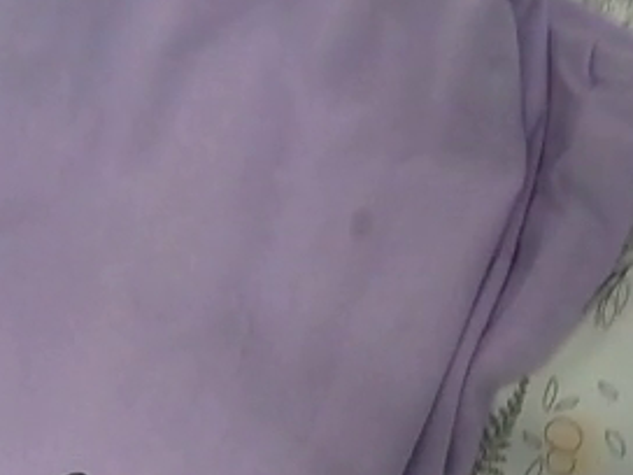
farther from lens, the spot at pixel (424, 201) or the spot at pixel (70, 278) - The spot at pixel (70, 278)
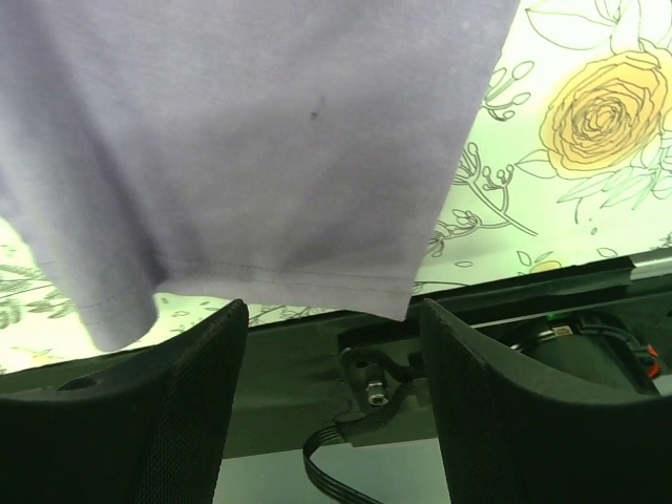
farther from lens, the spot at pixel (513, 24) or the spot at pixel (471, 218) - The spot at pixel (471, 218)
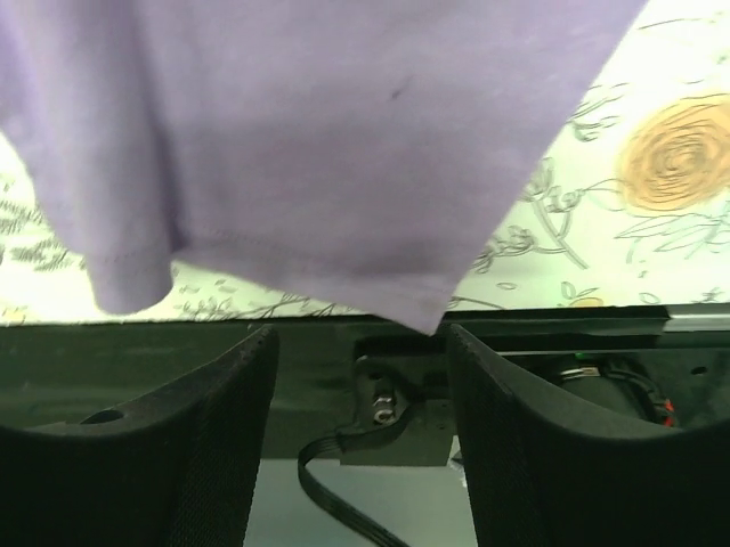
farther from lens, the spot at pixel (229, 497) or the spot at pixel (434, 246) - The spot at pixel (434, 246)
